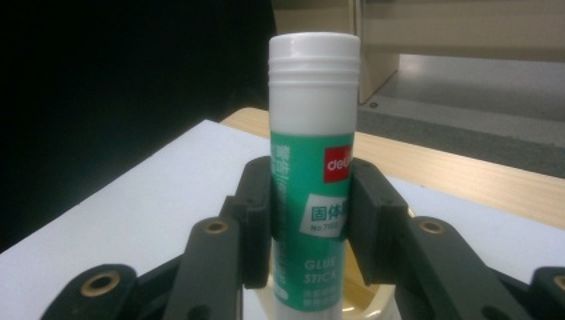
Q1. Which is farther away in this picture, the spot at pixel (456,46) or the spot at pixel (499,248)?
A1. The spot at pixel (456,46)

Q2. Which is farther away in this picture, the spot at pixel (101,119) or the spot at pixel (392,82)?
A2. The spot at pixel (392,82)

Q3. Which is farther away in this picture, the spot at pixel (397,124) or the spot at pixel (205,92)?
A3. The spot at pixel (397,124)

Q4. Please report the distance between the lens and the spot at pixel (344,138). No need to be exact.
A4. 0.08 m

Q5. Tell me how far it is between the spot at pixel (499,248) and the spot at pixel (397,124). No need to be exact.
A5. 1.38 m

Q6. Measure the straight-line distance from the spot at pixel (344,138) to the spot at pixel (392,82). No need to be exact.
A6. 2.04 m

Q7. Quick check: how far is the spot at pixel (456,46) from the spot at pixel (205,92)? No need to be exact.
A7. 1.12 m

